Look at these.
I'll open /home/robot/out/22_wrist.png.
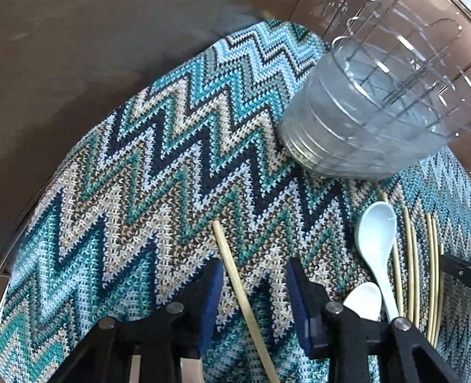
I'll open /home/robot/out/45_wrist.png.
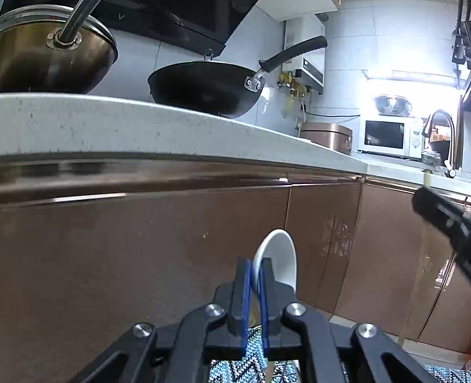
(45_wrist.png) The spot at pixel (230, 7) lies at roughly 67.5 centimeters from the camera.
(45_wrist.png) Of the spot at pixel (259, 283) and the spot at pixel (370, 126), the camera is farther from the spot at pixel (370, 126).
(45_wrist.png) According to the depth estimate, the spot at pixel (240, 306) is 8.1 centimeters from the camera.
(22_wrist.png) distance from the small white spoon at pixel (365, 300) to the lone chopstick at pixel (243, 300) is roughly 9.2 centimeters
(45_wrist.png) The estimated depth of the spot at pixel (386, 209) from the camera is 77.0 centimeters.
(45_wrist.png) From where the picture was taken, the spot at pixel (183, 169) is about 23.5 centimeters away.
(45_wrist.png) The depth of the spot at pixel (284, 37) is 120.5 centimeters.
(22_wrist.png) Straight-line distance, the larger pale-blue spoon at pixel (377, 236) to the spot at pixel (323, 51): 25.8 centimeters.
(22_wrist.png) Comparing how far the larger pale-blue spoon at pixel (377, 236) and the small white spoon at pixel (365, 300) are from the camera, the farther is the larger pale-blue spoon.
